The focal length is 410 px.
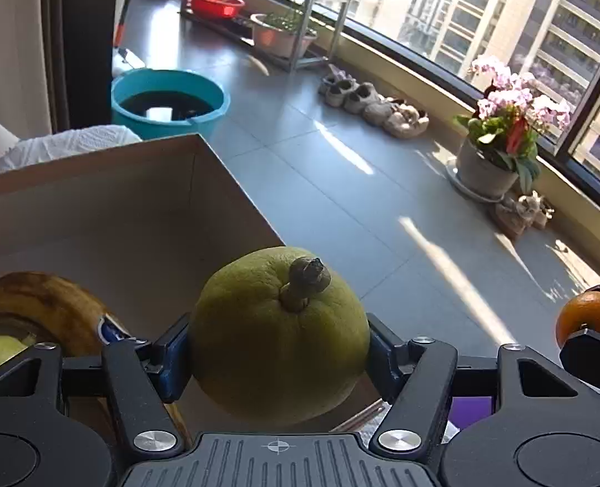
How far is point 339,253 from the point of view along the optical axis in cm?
109.6

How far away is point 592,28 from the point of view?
121.4cm

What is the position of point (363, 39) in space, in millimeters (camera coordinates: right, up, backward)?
(325, 998, -1853)

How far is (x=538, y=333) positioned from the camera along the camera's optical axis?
3.565ft

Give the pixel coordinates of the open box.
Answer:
[65, 193]

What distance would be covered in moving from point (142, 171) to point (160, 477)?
8.69 inches

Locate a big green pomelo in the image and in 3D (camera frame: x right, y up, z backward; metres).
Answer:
[278, 343], at (-0.005, -0.024, -0.100)

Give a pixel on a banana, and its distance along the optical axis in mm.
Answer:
(45, 307), 177 mm

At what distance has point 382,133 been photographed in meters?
1.62

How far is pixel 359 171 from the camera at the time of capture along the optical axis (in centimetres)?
138.3

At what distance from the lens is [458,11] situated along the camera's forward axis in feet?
5.23

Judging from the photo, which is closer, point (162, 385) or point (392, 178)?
point (162, 385)

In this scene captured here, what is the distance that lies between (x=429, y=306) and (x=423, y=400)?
1.04 meters

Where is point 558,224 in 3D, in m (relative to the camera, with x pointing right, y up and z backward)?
(1.095, 0.063, -1.516)

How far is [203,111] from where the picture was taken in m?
1.28

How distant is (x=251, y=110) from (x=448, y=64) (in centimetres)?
98.8

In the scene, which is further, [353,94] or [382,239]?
[353,94]

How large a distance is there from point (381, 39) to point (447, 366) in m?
2.04

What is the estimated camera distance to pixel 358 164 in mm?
1420

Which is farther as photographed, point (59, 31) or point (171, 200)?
point (59, 31)
